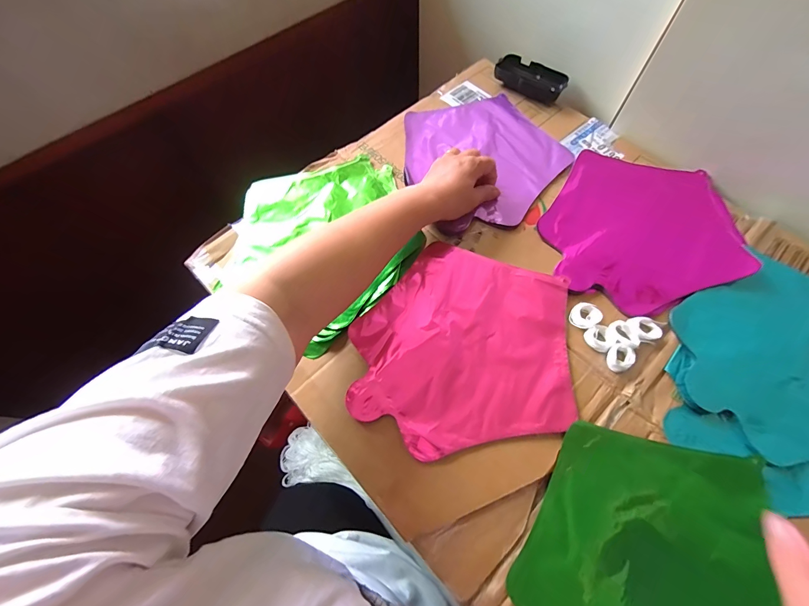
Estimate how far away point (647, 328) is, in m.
0.37
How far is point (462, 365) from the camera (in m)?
0.38
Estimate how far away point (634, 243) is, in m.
0.43
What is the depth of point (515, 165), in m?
0.49
